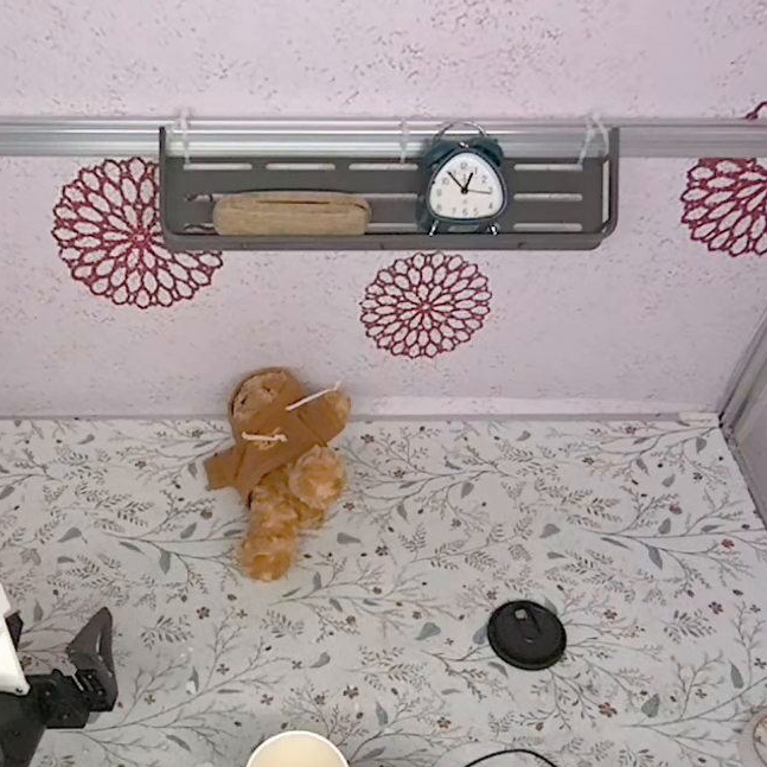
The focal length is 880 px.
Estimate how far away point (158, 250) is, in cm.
107.3
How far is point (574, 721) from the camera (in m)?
0.954
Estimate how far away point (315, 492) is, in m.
0.975
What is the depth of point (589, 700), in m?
0.973
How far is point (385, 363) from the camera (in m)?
1.229
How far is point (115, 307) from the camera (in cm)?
113.9
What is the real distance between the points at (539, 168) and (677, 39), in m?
0.174
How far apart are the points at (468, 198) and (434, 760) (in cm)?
58.7
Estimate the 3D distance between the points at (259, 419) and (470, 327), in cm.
31.8
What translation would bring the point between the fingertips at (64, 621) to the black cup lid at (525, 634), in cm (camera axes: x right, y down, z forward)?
47.8, 4.2, 20.1
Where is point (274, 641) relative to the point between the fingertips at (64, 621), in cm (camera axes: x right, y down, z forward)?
19.1, 5.1, 21.0
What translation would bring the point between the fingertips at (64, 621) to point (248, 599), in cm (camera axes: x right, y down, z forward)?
16.0, 0.6, 24.7
